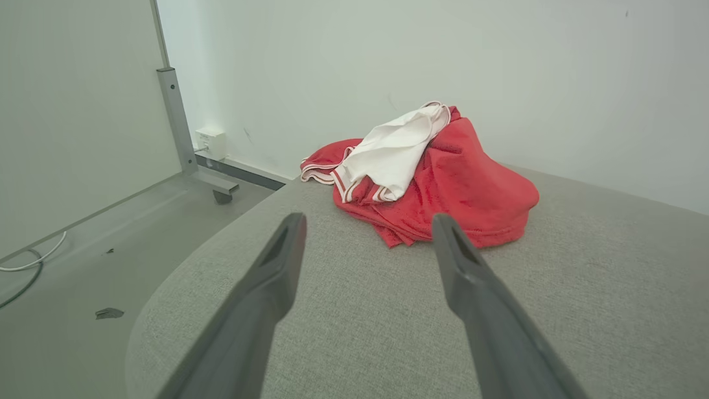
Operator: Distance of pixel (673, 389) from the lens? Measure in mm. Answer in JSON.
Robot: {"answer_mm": 202}
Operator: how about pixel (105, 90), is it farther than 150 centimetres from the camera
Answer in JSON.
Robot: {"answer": false}
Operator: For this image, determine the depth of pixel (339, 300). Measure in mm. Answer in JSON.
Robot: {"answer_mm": 275}
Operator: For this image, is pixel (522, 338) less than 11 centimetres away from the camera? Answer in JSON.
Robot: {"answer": true}
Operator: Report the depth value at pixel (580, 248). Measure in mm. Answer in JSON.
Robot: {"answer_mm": 318}
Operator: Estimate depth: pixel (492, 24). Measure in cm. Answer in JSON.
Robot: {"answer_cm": 61.7}
